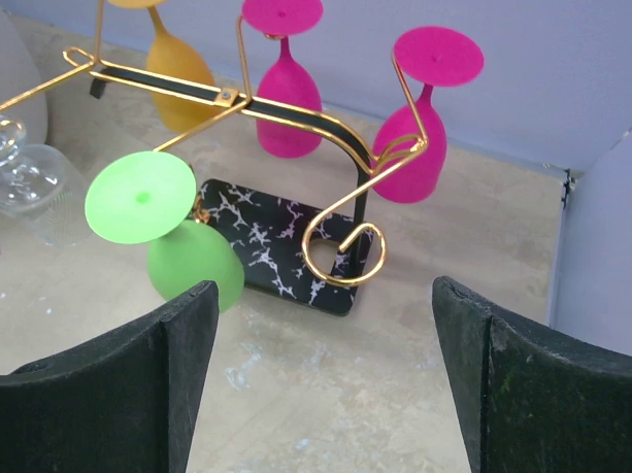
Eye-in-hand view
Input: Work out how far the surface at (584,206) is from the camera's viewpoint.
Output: ~60.7 centimetres
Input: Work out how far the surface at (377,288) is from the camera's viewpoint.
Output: ~55.2 centimetres
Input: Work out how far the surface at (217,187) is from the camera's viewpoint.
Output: ~60.4 centimetres
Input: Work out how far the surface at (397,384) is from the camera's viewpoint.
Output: ~49.6 centimetres
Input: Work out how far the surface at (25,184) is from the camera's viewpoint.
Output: ~32.5 centimetres
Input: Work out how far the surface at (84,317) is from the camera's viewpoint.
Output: ~53.7 centimetres
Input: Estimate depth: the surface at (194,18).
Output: ~67.4 centimetres
